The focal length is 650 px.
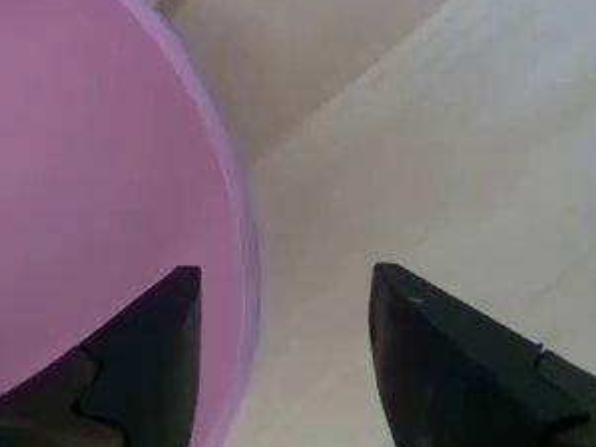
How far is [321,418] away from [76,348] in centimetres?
14.8

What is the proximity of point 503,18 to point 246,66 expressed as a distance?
0.229 feet

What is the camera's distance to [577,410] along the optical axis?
0.215ft

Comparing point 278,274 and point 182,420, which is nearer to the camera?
point 182,420

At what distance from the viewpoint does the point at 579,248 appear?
0.633ft

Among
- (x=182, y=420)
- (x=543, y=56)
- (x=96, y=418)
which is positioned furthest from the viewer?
(x=543, y=56)

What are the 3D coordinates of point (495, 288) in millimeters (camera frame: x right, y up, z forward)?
(56, -18, 196)

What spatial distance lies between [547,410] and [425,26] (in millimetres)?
134

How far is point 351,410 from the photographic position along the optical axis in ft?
0.681

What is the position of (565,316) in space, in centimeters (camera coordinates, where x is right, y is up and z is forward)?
(7.5, -2.6, 19.8)

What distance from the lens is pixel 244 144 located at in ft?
0.613

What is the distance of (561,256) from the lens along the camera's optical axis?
194 millimetres

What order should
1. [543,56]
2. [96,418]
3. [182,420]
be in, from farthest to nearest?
1. [543,56]
2. [182,420]
3. [96,418]

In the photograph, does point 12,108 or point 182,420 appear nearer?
point 182,420

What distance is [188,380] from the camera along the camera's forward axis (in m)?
0.098

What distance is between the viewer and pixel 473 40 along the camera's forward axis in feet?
0.587

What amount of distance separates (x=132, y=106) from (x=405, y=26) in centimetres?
7.9

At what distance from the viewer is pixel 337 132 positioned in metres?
0.186

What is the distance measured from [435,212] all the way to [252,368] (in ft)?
0.237

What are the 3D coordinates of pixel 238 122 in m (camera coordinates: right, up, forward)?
(-0.018, 0.029, 0.185)

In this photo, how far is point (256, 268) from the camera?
0.190 m

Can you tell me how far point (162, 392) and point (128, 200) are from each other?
4.74 inches

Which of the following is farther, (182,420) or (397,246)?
(397,246)
